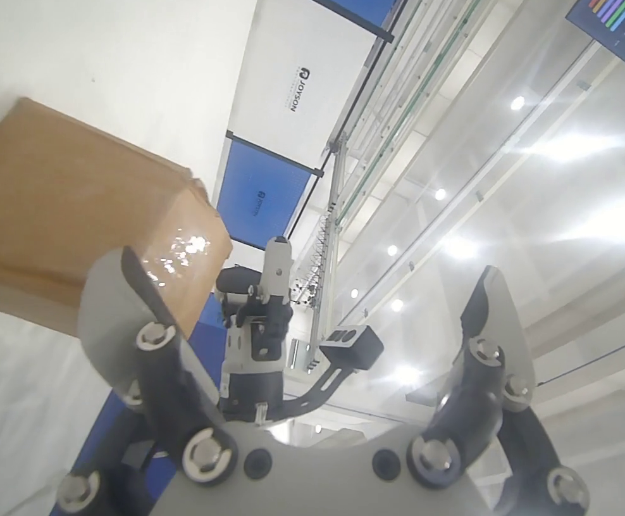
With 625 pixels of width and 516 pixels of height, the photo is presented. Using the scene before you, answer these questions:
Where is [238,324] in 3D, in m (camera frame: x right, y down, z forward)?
(-0.063, 0.056, 0.259)

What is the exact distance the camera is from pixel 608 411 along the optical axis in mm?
3517

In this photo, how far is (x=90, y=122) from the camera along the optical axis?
0.184 meters

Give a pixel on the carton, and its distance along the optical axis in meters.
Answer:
(60, 218), 0.120 meters

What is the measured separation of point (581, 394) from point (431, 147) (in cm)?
436.6

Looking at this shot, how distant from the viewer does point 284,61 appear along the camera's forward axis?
2741mm

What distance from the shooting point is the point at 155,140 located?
29.2 cm

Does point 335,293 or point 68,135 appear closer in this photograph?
point 68,135

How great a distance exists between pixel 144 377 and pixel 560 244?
5.170 meters

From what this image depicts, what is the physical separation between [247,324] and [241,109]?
10.923 feet

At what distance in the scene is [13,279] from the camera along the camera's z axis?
110mm

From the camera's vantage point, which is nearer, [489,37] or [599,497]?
[599,497]

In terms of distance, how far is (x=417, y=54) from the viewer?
475.4 centimetres

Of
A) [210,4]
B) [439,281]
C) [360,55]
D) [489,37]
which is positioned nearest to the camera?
[210,4]

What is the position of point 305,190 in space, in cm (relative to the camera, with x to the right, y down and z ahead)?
(-8.5, -80.8, 362.1)

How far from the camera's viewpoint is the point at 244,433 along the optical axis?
0.065 meters

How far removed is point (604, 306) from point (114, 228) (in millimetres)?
5326

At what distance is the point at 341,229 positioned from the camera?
282.25 inches
